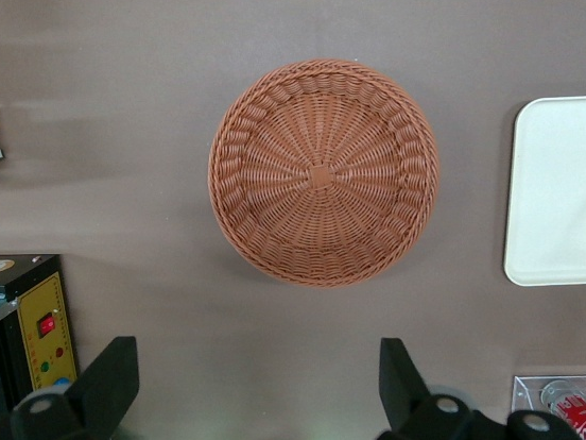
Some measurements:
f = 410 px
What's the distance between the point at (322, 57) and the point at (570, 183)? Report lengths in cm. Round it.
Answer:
Around 39 centimetres, point to point.
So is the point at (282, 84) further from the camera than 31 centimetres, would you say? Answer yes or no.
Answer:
Yes
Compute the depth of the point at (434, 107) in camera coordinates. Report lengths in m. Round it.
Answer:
It's roughly 0.55 metres from the lens.
